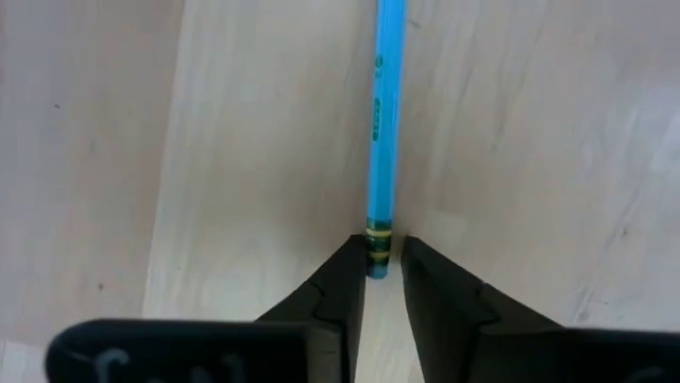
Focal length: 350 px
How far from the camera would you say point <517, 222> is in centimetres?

10.0

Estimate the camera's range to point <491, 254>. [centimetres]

10.3

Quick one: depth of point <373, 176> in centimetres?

9.1

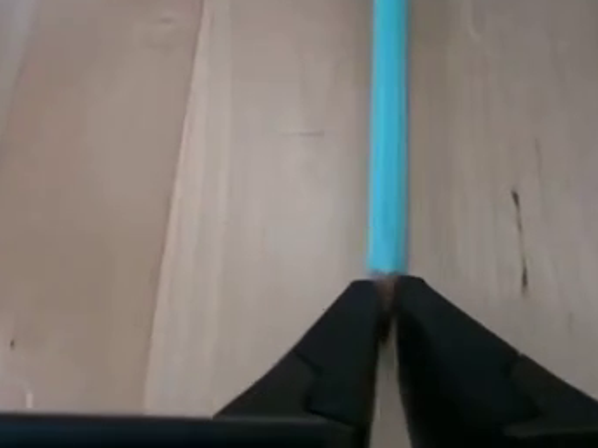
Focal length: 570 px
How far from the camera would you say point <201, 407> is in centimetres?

10.0

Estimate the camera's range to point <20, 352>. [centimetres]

10.9

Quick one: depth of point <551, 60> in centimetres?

10.1

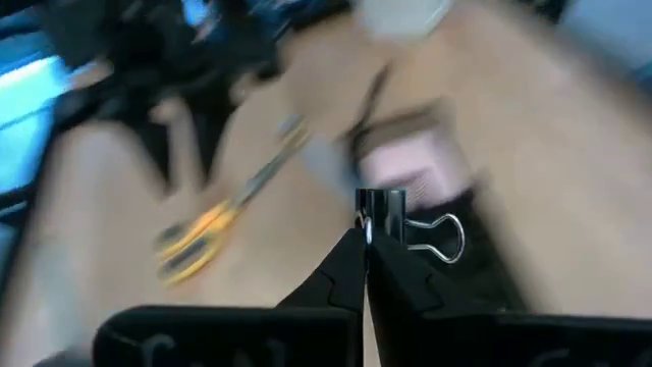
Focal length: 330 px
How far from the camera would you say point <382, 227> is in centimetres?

12.4

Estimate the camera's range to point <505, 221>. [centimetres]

29.5

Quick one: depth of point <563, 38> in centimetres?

39.1

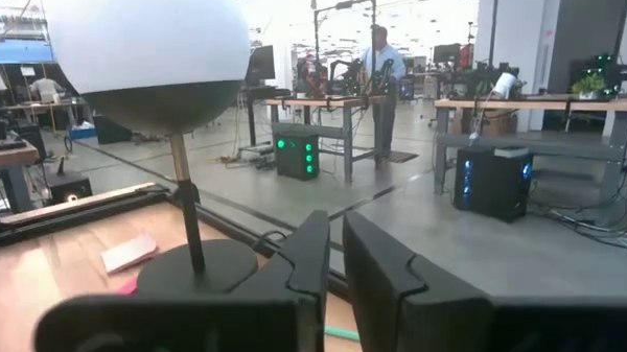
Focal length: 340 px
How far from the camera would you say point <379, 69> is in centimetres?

368.2

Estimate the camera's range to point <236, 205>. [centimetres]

312.3

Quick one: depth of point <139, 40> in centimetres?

30.1

